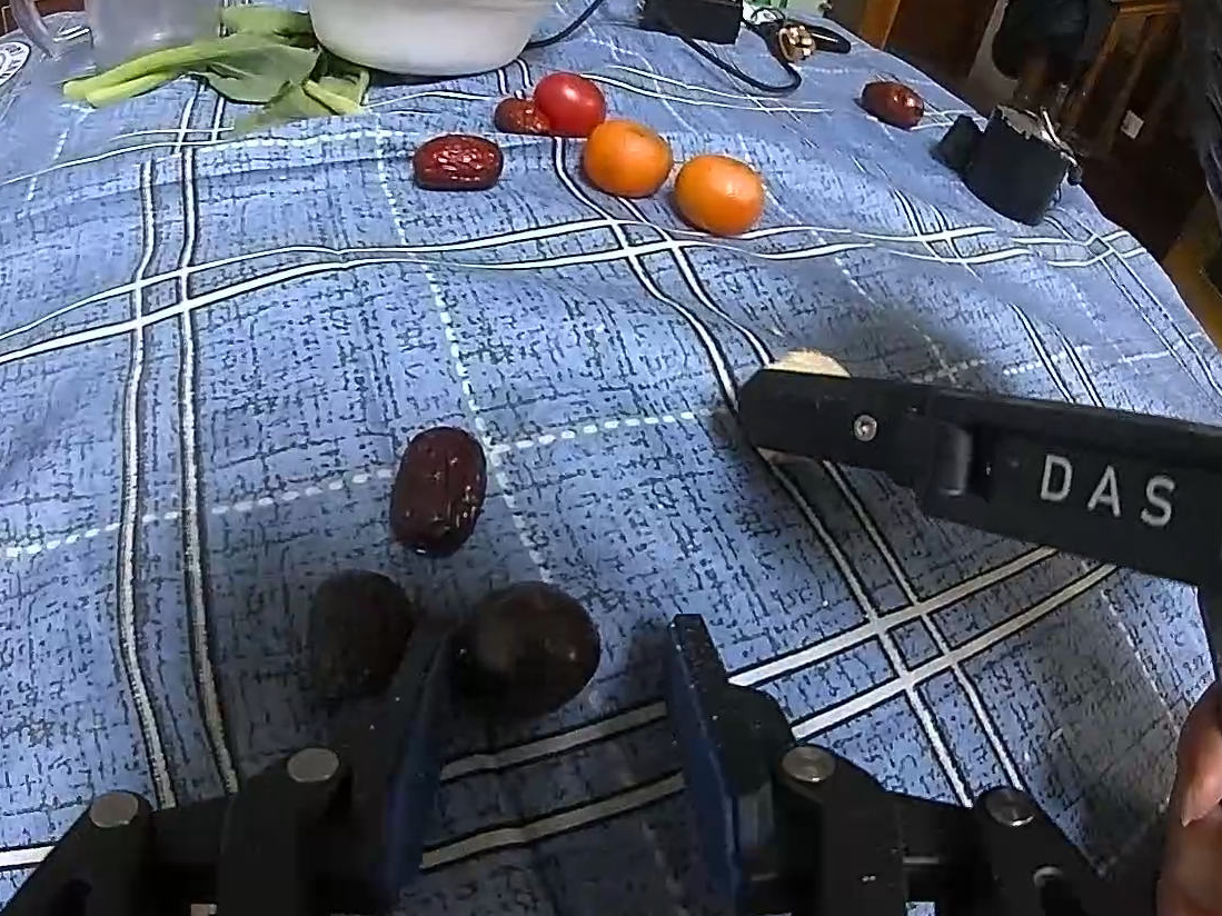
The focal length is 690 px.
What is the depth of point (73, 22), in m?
0.35
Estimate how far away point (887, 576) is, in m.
0.15
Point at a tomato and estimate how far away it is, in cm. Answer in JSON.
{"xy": [629, 160], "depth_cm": 23.4}
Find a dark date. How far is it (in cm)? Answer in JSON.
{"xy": [438, 486], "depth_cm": 13.6}
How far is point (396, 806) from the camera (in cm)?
7.5
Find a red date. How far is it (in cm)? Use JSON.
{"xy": [456, 160], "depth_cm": 22.3}
